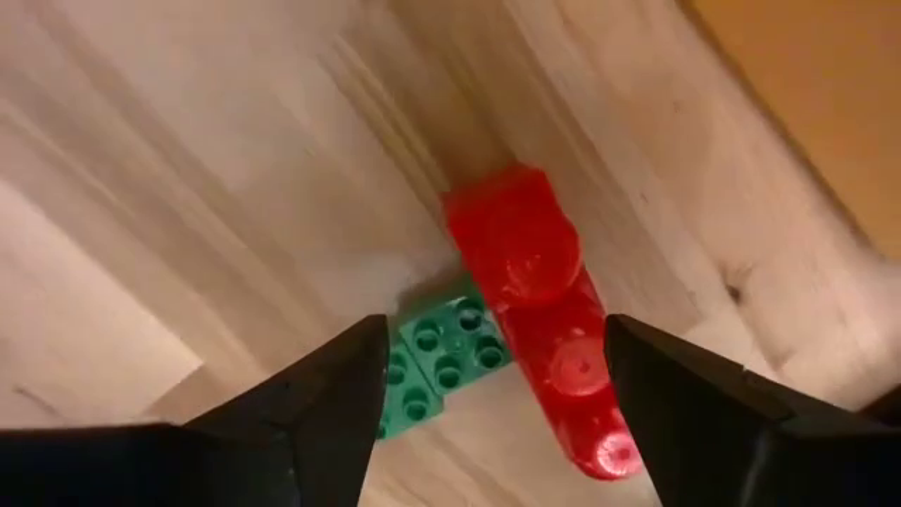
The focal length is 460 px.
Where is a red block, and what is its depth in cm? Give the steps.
Position in the image: (542, 317)
Endpoints: (513, 350), (600, 304)
Size in the image = √((600 − 513)² + (350 − 304)²) = 98 px
True size ≈ 2.9 cm
Distance from the camera = focal length × true size / size in the image = 460 × 2.9 / 98 = 13.6 cm
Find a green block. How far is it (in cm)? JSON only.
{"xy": [444, 358], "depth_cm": 15.9}
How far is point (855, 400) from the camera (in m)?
0.206
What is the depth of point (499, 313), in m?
0.134
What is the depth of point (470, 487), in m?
0.201
